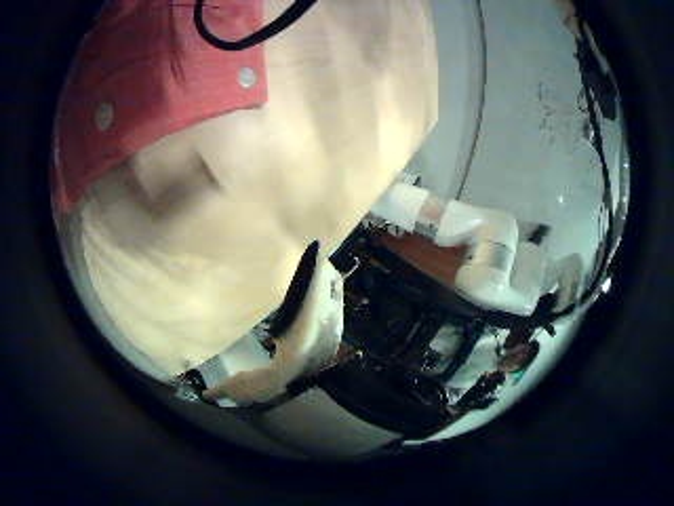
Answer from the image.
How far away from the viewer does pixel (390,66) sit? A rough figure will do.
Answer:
21 centimeters.
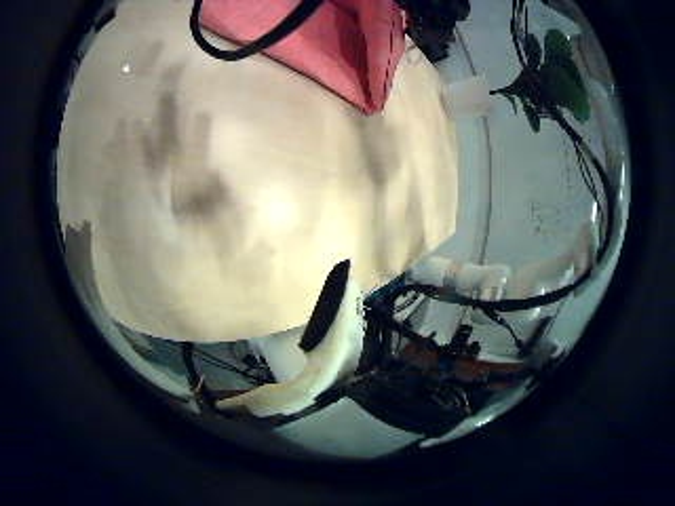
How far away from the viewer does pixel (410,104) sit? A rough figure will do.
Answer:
39 centimeters.
